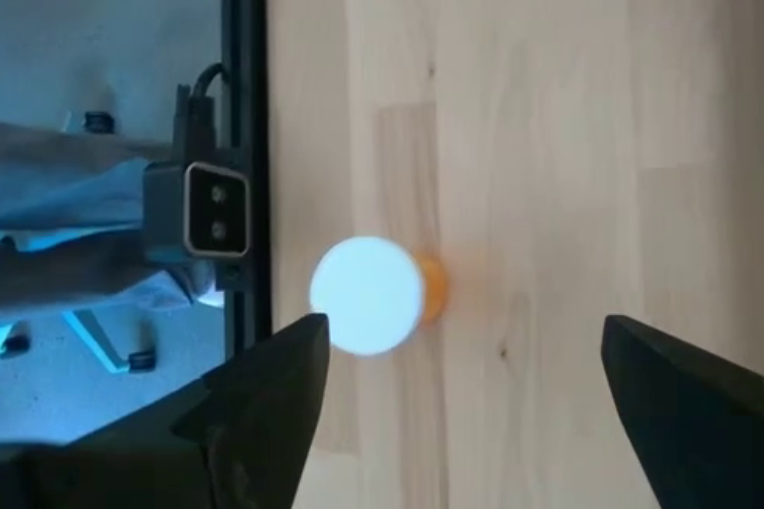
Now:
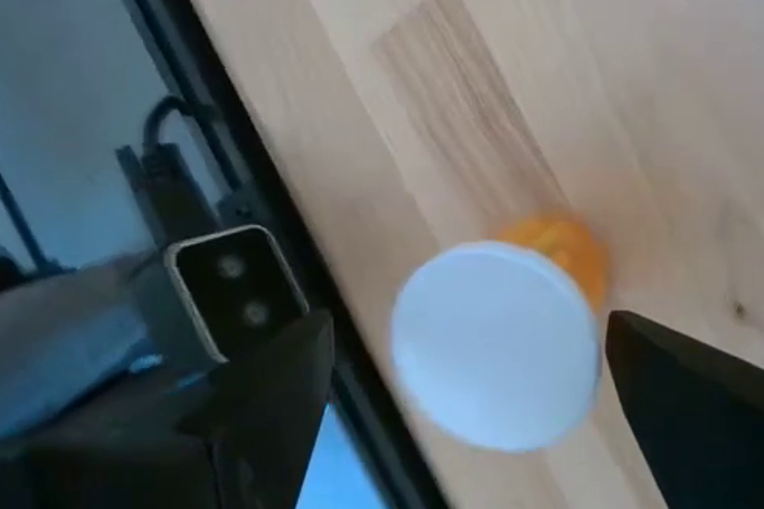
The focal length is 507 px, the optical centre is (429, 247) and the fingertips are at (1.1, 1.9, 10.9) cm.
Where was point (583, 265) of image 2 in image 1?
[433, 290]
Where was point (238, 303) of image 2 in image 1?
[211, 219]
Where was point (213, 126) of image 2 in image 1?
[241, 98]
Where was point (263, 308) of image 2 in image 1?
[222, 228]
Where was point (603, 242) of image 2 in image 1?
[449, 283]
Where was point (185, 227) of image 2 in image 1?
[199, 154]
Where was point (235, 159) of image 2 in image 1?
[246, 126]
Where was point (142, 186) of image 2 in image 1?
[183, 115]
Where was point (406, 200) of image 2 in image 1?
[346, 205]
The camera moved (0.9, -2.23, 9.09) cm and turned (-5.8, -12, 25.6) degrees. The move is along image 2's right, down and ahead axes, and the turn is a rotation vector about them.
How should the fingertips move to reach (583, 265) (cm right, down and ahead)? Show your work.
Match in image 1: (433, 290)
Lens distortion: small
Without the rotation = (433, 290) rotated by (5.8, 12, -25.6) degrees = (545, 211)
Disparity in y = 211 - 265 = -54 px
Pixels from centre = 211 - 247 = -36 px
Depth = (focal length · move down - pixels from centre · move ahead) / disparity = (507 · (-2.23) - (-36) · 9.09) / (-54) = (-1130.61 - (-327.24)) / (-54) = -803.37 / (-54) = 14.9 cm
Right of the camera = (x - centre x) · depth / focal length = (583 - 429) · 14.9 / 507 = 4.5 cm
Down from the camera = (y - centre y) · depth / focal length = (265 - 247) · 14.9 / 507 = 0.5 cm
From the fingertips = (right, down, depth) - fingertips = (4.5, 0.5, 14.9) - (1.1, 1.9, 10.9) = (3.4, -1.4, 4.0) cm
Between the fingers? no
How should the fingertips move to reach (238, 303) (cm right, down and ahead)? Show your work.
Match in image 1: (211, 219)
Lens distortion: small
Without the rotation = (211, 219) rotated by (5.8, 12, -25.6) degrees = (322, 241)
Disparity in x = 322 - 238 = 84 px
Pixels from centre = 322 - 429 = -107 px
Depth = (focal length · move right - pixels from centre · move ahead) / disparity = (507 · 0.9 - (-107) · 9.09) / 84 = (456.3 - (-972.63)) / 84 = 1428.93 / 84 = 17.0 cm
Right of the camera = (x - centre x) · depth / focal length = (238 - 429) · 17.0 / 507 = -6.4 cm
Down from the camera = (y - centre y) · depth / focal length = (303 - 247) · 17.0 / 507 = 1.9 cm
From the fingertips = (right, down, depth) - fingertips = (-6.4, 1.9, 17.0) - (1.1, 1.9, 10.9) = (-7.5, 0.0, 6.1) cm
Between the fingers? no
